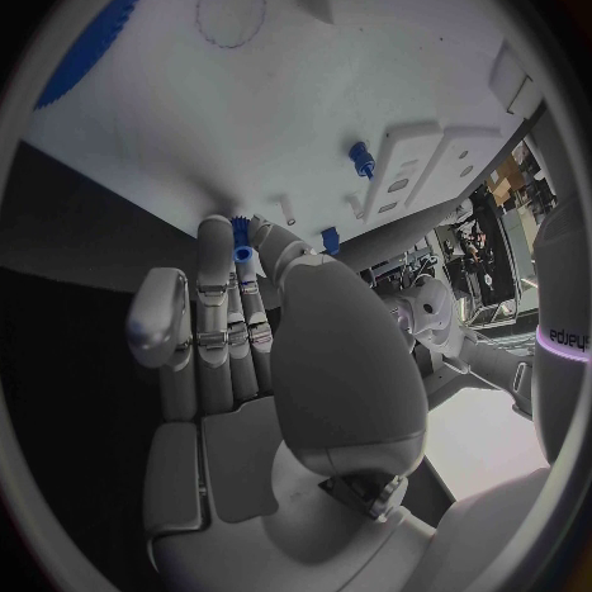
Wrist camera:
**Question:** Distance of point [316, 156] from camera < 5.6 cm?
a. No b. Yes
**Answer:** a

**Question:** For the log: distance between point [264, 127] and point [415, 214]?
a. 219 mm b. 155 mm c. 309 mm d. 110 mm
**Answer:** c

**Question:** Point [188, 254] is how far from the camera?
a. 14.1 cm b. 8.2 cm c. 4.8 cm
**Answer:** a

